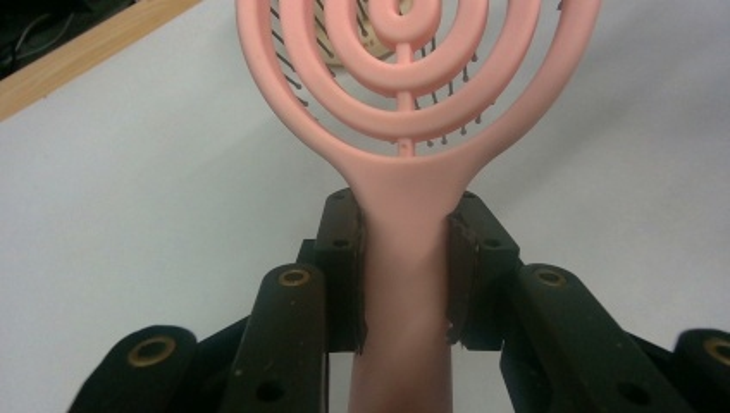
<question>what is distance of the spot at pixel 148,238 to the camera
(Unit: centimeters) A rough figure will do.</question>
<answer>About 22 centimeters.</answer>
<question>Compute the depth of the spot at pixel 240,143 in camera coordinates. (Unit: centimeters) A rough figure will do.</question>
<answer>About 25 centimeters.</answer>
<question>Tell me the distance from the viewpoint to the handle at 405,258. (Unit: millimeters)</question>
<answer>About 86 millimeters.</answer>
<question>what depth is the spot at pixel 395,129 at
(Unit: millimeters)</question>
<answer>About 83 millimeters.</answer>
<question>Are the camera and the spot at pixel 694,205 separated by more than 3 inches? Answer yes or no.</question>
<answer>Yes.</answer>
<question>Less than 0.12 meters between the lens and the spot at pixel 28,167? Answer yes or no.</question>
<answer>No.</answer>
